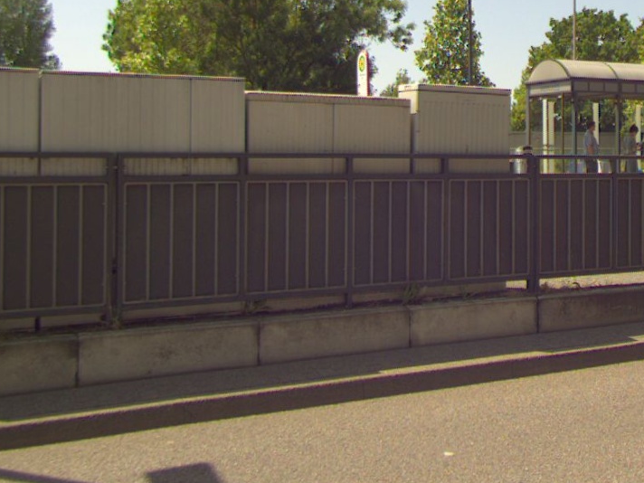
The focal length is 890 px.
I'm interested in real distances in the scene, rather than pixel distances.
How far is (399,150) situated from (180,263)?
156 cm

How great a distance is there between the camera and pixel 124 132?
208 inches

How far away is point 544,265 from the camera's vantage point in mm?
6325

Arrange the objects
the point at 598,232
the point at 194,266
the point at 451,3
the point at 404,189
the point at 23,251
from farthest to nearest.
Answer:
the point at 451,3 → the point at 598,232 → the point at 404,189 → the point at 194,266 → the point at 23,251

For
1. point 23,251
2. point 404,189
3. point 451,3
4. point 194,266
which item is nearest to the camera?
point 23,251

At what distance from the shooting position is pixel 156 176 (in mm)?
5315

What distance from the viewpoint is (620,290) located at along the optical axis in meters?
6.48

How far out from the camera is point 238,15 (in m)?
48.4

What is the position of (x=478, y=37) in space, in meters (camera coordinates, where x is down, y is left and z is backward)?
(-8.72, -6.98, -38.70)

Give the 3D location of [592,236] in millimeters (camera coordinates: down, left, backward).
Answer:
(-25, -2033, -6527)

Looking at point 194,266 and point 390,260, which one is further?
point 390,260

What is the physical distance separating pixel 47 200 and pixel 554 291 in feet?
11.1

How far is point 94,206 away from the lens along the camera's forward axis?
17.1 ft

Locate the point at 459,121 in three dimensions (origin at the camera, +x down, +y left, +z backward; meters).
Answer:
(-0.79, -0.95, -6.06)

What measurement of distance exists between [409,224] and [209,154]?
4.60 feet

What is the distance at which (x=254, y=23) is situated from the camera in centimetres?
4939

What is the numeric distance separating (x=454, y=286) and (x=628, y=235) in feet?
4.99

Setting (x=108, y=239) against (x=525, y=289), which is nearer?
(x=108, y=239)

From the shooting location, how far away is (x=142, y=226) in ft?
17.5

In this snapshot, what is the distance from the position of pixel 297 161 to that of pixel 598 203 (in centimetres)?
233

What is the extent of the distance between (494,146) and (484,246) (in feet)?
2.22

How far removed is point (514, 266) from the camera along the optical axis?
6256mm
